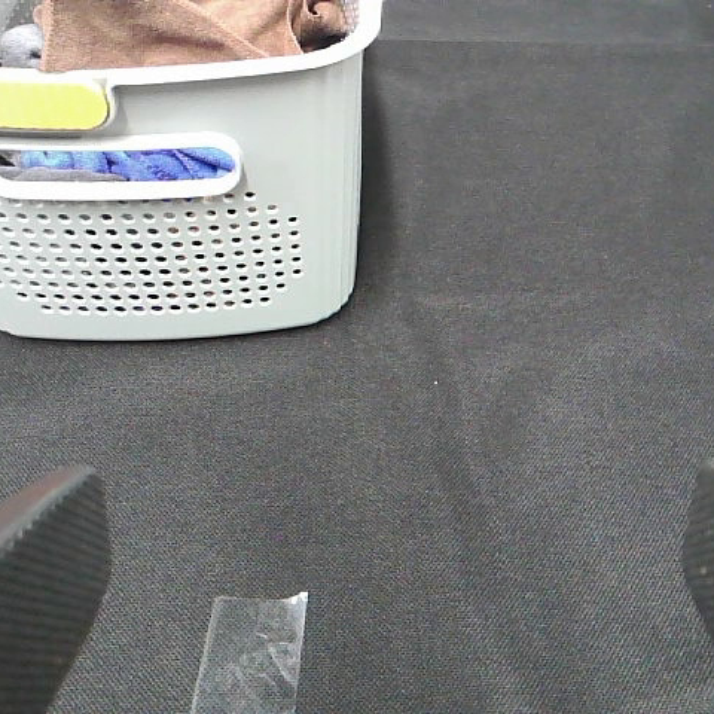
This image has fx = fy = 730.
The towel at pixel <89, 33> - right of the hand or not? No.
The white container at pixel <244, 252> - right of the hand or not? No.
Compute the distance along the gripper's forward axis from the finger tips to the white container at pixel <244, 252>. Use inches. It's 11.6 in.
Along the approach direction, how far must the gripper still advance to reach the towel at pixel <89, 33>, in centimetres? 40.0 cm ahead.
